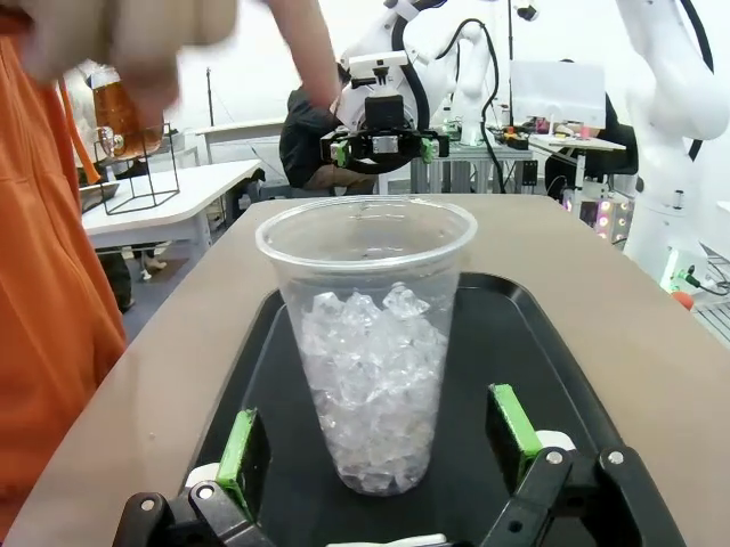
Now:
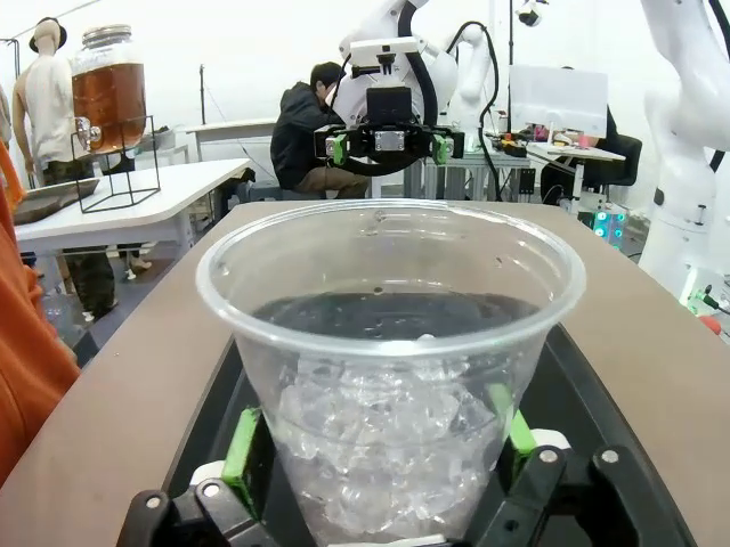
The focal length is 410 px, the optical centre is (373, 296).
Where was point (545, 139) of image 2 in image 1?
[547, 131]
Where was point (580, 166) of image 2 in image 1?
[581, 157]
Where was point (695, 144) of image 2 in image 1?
[672, 134]
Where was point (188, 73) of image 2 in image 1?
[195, 76]
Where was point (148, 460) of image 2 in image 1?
[192, 406]
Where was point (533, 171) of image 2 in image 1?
[535, 163]
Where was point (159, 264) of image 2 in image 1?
[173, 264]
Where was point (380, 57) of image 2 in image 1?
[375, 70]
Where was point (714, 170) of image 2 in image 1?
[692, 158]
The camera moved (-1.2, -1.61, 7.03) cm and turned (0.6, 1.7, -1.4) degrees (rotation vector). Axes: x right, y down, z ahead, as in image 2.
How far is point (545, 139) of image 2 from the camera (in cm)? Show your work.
Same point in image 1: (547, 131)
Lens distortion: too large to triangulate
Depth ≈ 227.7 cm
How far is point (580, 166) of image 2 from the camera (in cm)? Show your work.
Same point in image 1: (581, 157)
Lens distortion: too large to triangulate
Depth ≈ 216.0 cm
